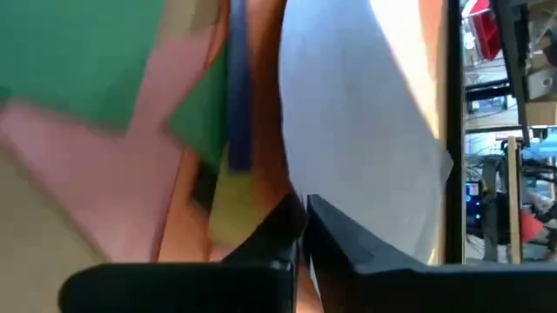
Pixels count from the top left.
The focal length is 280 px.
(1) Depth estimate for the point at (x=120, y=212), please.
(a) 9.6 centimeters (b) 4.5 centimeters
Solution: a
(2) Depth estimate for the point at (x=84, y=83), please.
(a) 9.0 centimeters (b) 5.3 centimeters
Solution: a
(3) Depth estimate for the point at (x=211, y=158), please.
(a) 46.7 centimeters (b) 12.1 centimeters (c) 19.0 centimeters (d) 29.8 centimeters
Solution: b
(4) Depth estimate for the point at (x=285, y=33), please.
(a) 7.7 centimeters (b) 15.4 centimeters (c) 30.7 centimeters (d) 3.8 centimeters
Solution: b
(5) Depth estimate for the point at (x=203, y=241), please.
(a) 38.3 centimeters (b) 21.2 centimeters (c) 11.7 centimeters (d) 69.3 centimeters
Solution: c
